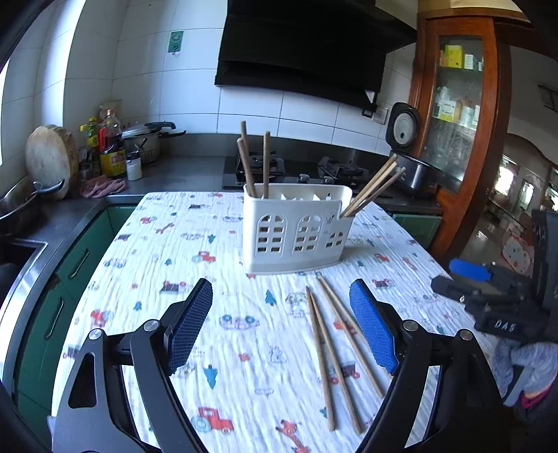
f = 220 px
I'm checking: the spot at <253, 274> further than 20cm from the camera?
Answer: yes
